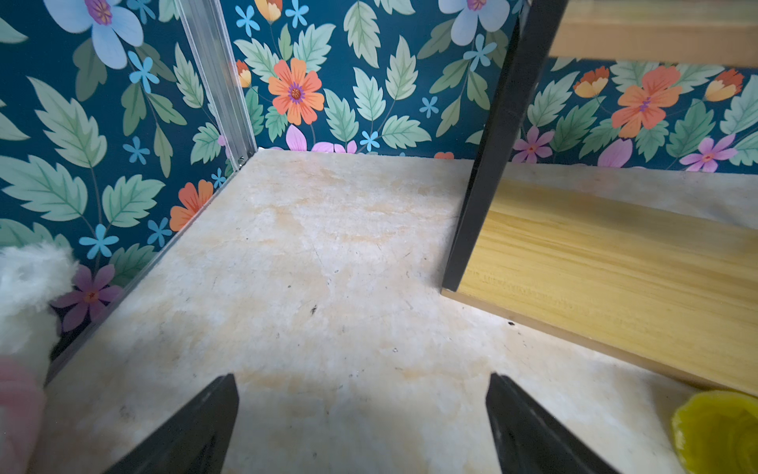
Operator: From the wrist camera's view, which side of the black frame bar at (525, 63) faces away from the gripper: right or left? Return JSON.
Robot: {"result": "right"}
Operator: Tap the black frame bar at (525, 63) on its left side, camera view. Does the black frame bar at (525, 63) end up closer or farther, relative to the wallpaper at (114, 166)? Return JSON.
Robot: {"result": "farther"}
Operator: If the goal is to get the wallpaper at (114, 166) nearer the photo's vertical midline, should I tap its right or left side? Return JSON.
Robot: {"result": "left"}
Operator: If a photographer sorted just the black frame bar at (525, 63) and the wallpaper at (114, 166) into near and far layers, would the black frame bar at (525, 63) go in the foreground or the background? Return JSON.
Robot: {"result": "the foreground"}
